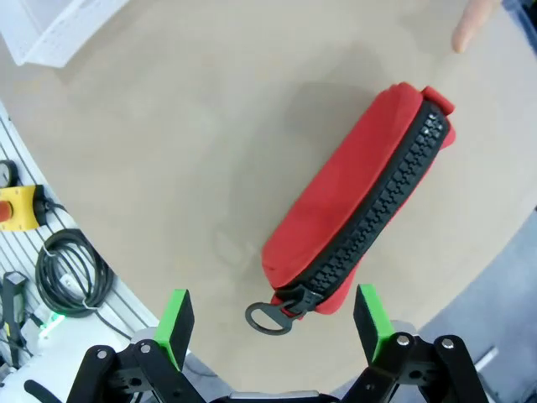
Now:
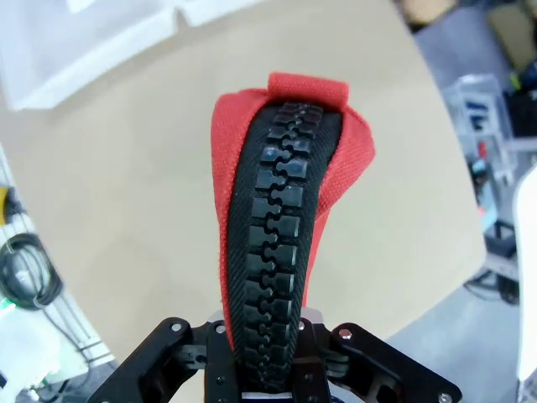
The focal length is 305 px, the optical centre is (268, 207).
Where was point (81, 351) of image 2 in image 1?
hidden
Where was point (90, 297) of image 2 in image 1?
[141, 272]
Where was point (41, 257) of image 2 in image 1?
[84, 252]
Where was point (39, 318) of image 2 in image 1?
[92, 322]
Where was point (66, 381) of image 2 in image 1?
hidden
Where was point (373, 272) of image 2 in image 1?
[473, 171]
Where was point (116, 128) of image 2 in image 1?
[139, 62]
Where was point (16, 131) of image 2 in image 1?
[28, 105]
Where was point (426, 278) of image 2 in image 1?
[525, 173]
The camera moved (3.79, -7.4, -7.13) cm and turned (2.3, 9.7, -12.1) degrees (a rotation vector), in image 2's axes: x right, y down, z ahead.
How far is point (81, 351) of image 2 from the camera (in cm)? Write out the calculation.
Same point in image 1: hidden, so can't triangulate
Depth by eye ≈ 47.5 cm
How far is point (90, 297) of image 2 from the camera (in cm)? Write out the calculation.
Same point in image 1: (141, 272)
Lens distortion: too large to triangulate
Depth by eye ≈ 34.7 cm
